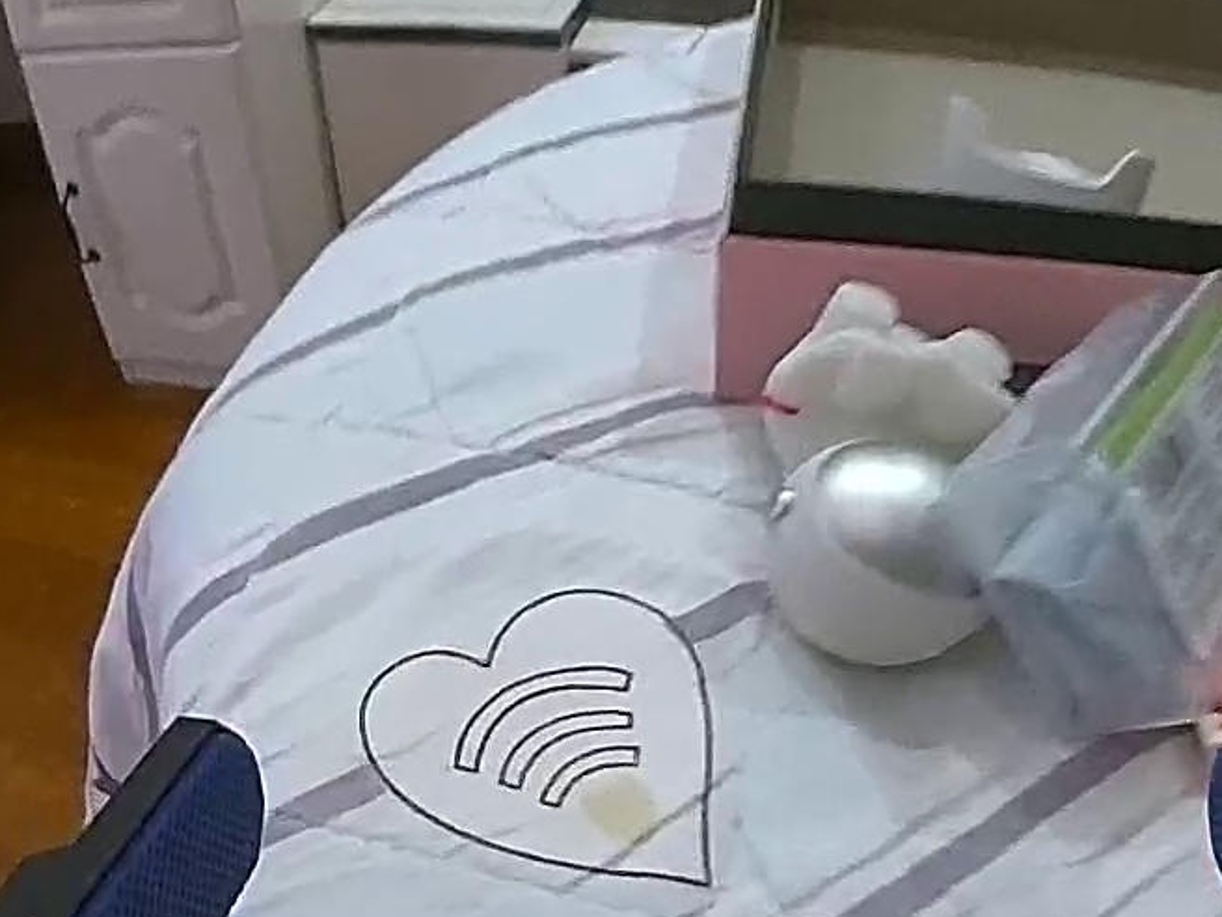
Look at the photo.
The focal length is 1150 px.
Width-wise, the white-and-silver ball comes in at 1.3 inches.
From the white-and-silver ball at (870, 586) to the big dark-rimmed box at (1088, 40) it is 12.8 inches.
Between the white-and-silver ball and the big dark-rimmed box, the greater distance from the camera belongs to the big dark-rimmed box.
